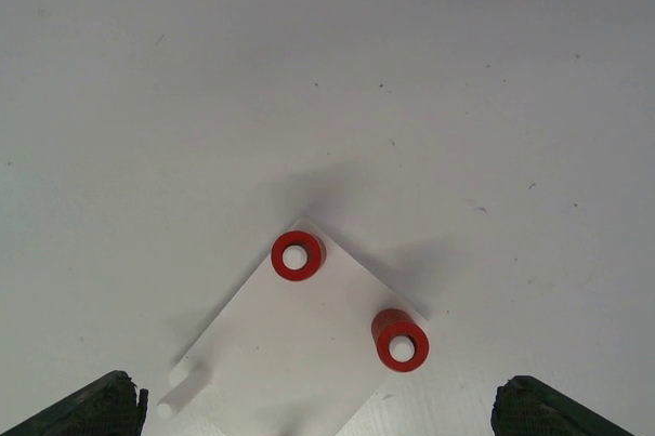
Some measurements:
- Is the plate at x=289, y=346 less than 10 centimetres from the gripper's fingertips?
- Nope
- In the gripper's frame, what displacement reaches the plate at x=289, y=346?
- Left: 1.6 centimetres; down: 12.4 centimetres; forward: 17.2 centimetres
